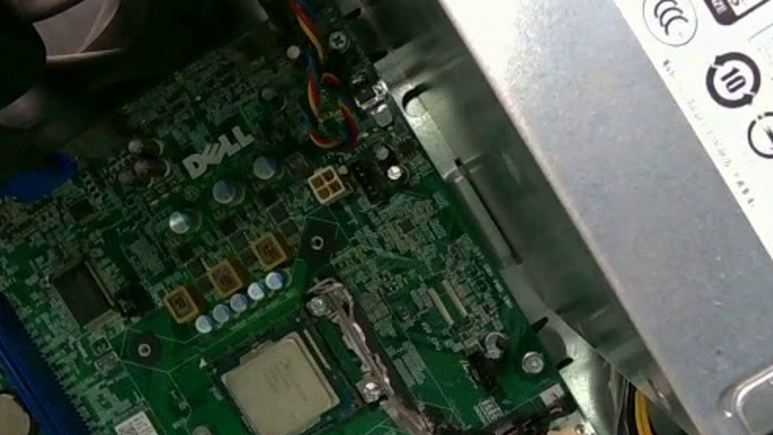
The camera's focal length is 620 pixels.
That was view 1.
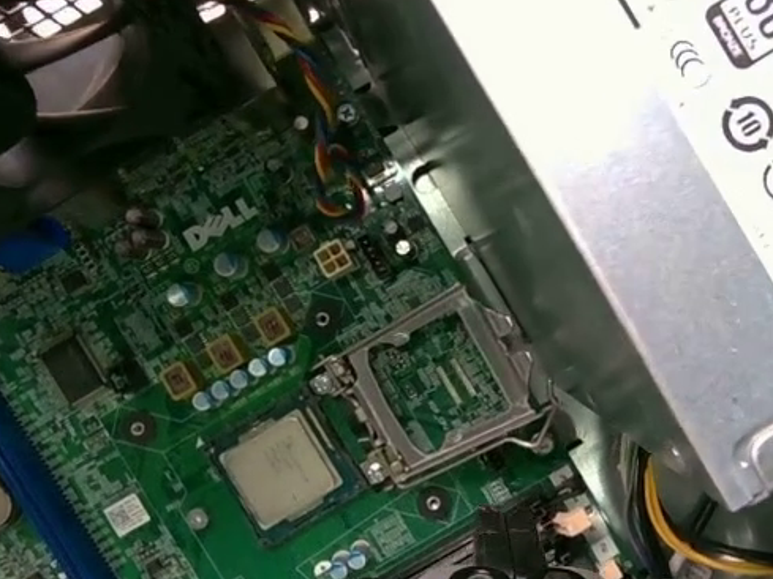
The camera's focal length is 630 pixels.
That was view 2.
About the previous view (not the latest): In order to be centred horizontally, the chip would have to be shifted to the right.
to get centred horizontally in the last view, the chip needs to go right.
